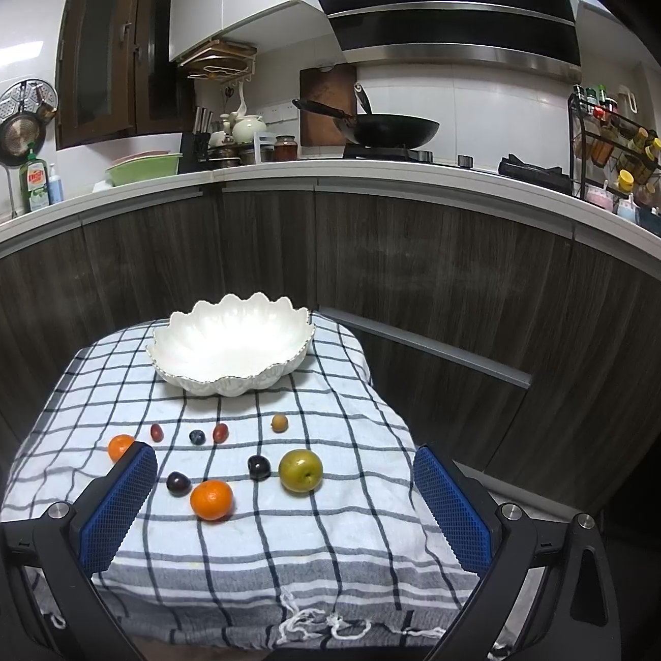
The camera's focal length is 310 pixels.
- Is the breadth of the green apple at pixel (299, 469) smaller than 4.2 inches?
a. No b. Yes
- b
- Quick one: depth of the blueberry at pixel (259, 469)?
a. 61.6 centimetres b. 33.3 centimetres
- b
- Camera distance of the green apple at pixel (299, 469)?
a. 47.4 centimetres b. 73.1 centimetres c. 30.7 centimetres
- c
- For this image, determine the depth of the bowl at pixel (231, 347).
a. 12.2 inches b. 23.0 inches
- b
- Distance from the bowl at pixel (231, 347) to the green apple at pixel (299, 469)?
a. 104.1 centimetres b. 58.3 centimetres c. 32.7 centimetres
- c
